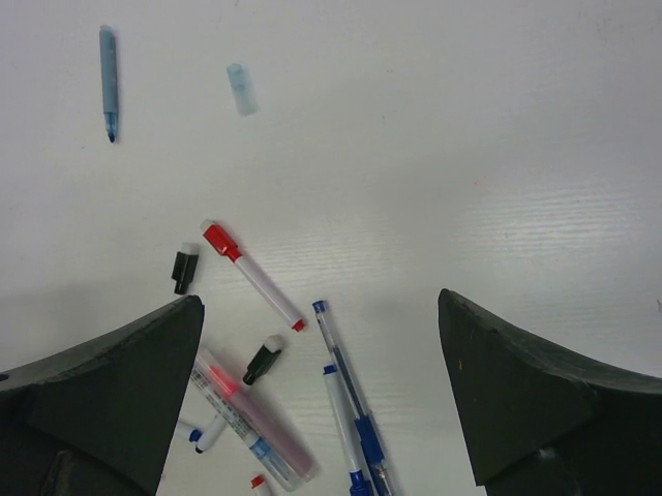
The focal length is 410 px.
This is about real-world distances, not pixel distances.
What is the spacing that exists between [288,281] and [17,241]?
0.286 m

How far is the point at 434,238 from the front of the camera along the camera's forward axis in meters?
0.271

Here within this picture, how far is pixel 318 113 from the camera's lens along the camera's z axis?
0.989 feet

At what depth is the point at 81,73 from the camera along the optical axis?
377mm

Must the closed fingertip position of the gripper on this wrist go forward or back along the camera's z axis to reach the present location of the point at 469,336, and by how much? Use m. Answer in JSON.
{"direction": "back", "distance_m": 0.033}

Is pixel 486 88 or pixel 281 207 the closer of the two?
pixel 486 88

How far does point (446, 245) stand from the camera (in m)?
0.268

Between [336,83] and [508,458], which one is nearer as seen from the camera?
[508,458]

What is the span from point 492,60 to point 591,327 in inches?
7.06

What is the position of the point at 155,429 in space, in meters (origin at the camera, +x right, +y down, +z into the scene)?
(-0.048, 0.048, 0.110)

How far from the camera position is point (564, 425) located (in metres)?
0.069

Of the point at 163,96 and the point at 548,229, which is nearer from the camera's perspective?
the point at 548,229

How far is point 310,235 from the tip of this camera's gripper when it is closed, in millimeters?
152

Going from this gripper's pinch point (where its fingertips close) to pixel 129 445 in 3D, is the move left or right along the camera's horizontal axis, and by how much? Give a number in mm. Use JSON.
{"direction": "left", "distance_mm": 43}

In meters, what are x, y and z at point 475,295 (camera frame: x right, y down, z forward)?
(0.091, 0.028, 0.261)

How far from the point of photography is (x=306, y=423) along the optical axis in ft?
0.948

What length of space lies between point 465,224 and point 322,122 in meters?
0.127

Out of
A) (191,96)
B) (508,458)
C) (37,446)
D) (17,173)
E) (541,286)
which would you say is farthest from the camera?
(17,173)

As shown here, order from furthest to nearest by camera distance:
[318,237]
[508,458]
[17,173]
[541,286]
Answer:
1. [17,173]
2. [318,237]
3. [541,286]
4. [508,458]

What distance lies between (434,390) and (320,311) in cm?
9.2

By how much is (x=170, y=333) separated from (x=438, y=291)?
188 mm

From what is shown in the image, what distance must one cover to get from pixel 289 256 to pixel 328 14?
0.184m

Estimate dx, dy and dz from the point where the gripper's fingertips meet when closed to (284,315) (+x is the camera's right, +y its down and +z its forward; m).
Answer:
(-0.029, 0.027, 0.144)

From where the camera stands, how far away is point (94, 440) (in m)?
0.083

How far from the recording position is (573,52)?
252 mm

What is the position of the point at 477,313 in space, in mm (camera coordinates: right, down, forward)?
(42, 18, 117)

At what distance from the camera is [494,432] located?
9.8 cm
